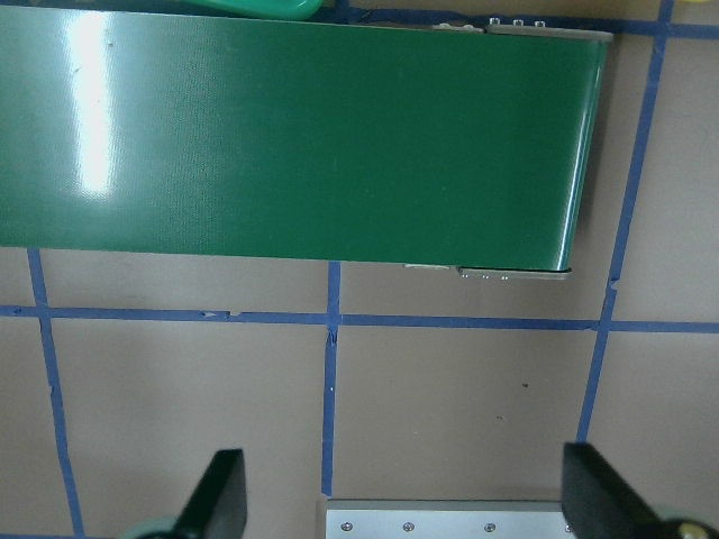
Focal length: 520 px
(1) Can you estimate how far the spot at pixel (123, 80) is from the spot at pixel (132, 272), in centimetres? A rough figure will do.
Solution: 17 cm
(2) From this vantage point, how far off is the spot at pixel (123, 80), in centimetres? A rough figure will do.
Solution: 32 cm
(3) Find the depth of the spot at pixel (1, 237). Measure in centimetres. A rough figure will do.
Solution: 35 cm
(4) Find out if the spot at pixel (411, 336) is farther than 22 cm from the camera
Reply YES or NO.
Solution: YES
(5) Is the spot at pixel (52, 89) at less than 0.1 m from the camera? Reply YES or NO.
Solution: NO
